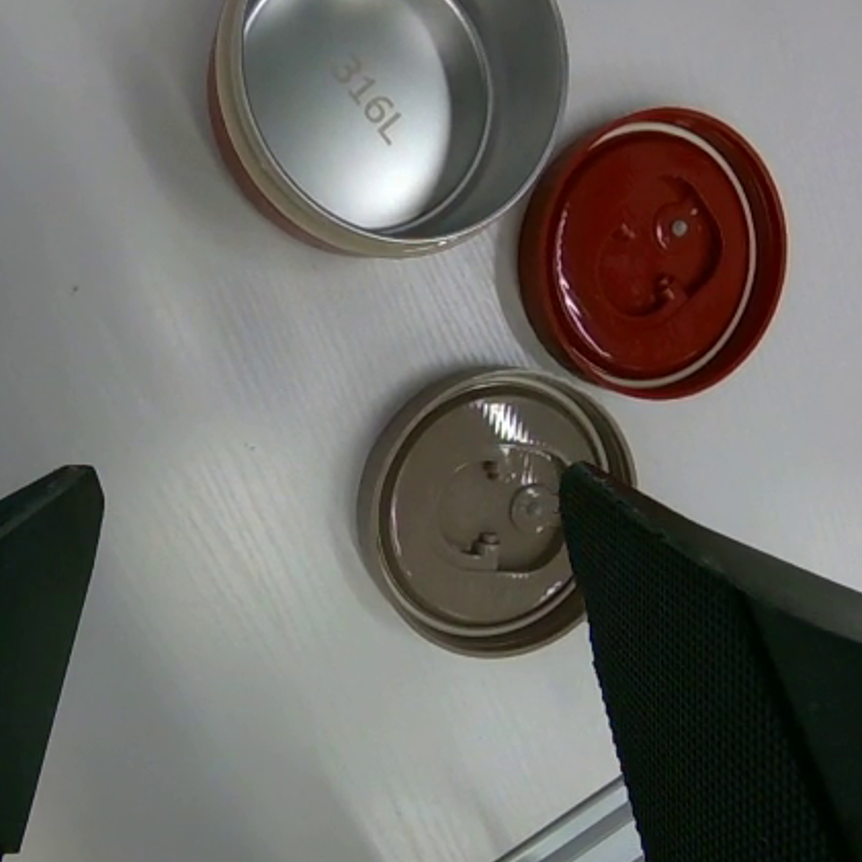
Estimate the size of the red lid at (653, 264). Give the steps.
True size ≈ 11.5 cm
Endpoints: (653, 111), (653, 396)
Size in pixels = 396 − 111 = 285 px
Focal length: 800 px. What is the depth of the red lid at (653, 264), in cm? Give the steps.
Distance from the camera = focal length × true size ÷ size in pixels = 800 × 11.5 ÷ 285 = 32.3 cm
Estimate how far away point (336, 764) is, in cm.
32.0
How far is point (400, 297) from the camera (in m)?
0.31
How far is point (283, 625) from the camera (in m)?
0.31
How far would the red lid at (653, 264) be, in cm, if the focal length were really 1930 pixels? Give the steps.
Distance from the camera = focal length × true size ÷ size in pixels = 1930 × 11.5 ÷ 285 = 77.9 cm
